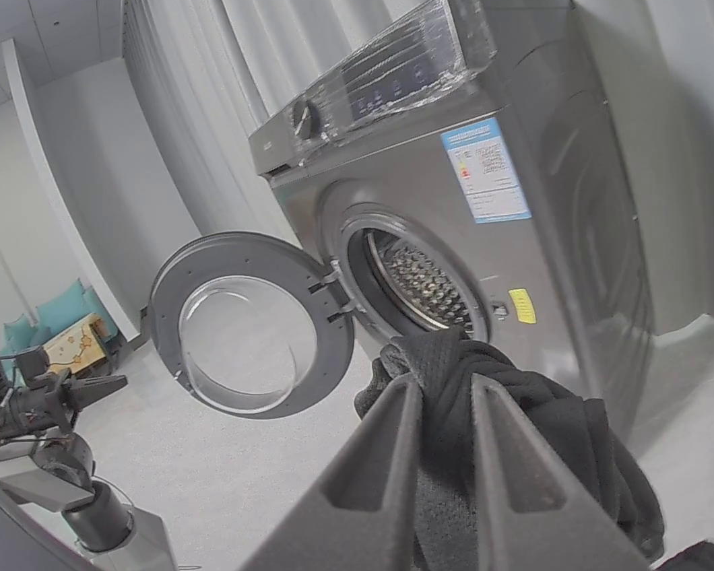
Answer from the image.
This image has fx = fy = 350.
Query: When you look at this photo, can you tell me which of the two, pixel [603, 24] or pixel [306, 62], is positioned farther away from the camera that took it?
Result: pixel [306, 62]
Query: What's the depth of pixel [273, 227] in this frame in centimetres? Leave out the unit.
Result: 206.7
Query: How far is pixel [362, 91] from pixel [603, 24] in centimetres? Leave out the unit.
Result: 47.0
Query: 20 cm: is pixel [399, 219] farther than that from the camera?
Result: Yes.
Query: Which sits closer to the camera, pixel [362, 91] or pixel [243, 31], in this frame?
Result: pixel [362, 91]
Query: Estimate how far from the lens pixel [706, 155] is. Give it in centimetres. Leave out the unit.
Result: 42.6
